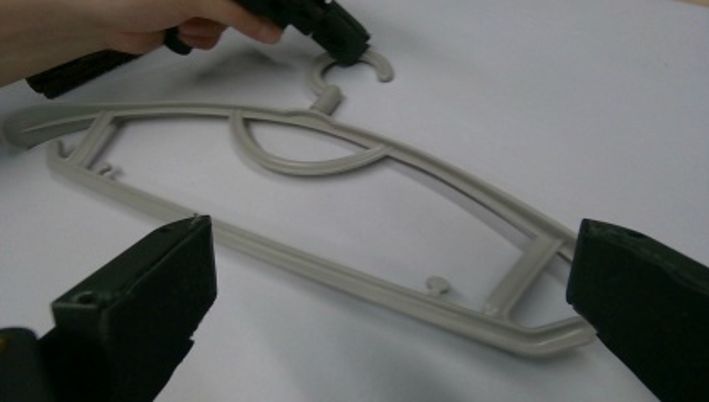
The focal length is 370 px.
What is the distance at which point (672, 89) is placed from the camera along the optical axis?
0.234m

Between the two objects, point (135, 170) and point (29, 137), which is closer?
point (135, 170)

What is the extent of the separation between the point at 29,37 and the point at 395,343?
29.1 cm

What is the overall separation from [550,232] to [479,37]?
18.8cm

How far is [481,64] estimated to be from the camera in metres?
0.274

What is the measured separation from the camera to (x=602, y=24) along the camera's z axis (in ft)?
0.943

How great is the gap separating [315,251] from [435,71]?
0.171 m

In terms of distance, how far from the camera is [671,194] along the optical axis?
188mm

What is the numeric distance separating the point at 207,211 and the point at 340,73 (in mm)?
150

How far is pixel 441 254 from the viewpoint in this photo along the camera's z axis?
18.4cm

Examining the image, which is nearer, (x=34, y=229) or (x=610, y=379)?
(x=610, y=379)

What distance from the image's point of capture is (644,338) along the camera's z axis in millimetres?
69

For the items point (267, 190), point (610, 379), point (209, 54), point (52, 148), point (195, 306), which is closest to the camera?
point (195, 306)

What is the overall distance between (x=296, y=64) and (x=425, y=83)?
110 mm

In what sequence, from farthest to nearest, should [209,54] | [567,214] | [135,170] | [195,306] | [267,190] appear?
[209,54] > [135,170] > [267,190] > [567,214] > [195,306]

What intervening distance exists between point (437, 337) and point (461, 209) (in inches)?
2.78

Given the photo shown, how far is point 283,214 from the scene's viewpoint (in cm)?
21.1

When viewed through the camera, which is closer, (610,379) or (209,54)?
(610,379)

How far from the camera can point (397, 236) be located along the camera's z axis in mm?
193

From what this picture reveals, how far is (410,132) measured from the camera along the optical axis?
0.240 meters

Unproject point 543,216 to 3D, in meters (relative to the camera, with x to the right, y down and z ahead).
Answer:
(0.098, 0.008, 0.189)

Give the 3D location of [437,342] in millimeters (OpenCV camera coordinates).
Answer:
(36, 61, 158)

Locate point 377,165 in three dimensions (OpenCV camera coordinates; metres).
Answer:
(0.014, -0.022, 0.225)
